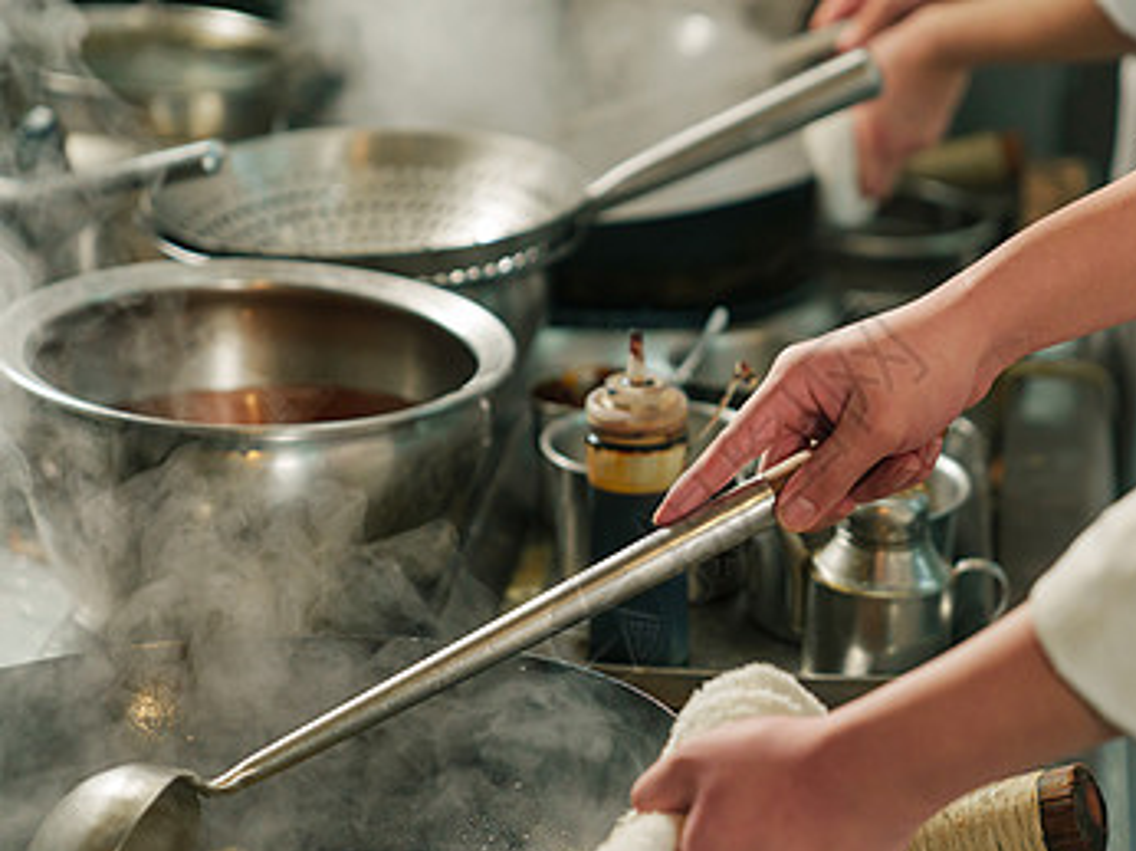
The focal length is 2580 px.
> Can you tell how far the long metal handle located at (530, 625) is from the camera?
around 1.33 m
